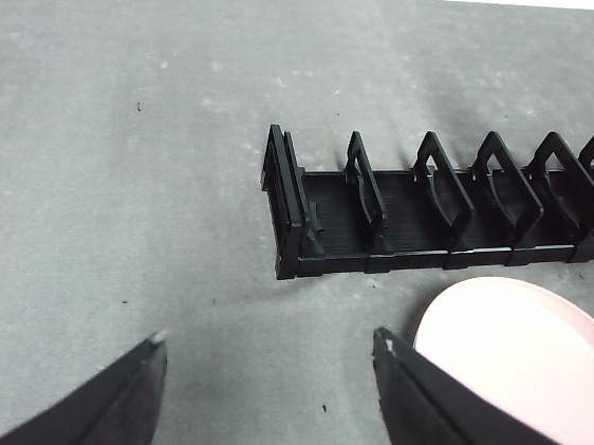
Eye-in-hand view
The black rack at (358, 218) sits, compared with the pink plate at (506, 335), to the left in the photo.
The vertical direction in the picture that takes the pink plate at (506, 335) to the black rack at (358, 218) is up.
